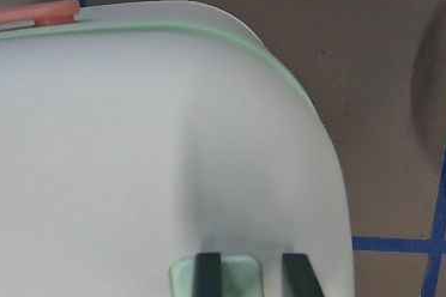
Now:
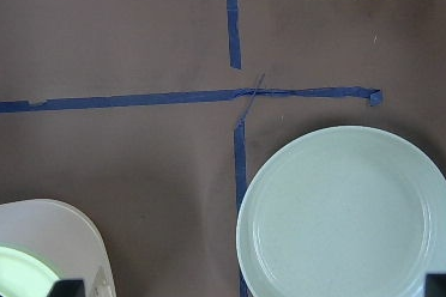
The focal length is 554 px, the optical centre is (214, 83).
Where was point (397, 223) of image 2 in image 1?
out of view
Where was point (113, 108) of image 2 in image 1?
out of view
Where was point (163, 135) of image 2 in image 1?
out of view
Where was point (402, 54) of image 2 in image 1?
out of view
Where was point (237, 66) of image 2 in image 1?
out of view
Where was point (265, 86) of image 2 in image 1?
out of view
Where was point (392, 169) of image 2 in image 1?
out of view
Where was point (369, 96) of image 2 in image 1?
out of view
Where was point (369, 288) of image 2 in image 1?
out of view
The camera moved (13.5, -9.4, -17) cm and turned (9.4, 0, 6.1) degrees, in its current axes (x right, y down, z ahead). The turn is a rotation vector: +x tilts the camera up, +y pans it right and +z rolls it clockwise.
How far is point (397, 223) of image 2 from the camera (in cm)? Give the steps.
In image 1: out of view, so can't triangulate
Estimated depth ≈ 50.9 cm
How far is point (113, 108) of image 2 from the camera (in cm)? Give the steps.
In image 1: out of view, so can't triangulate
Estimated depth ≈ 50.7 cm
